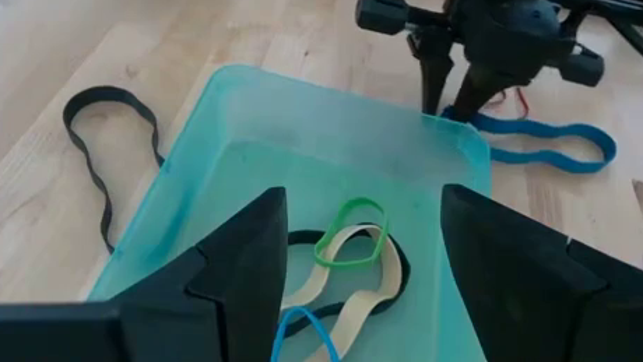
The lateral offset of the black strap at (99,94) from the gripper fingertips is 7 inches left.
To be level with the black strap at (99,94), the gripper must still advance 9 inches.
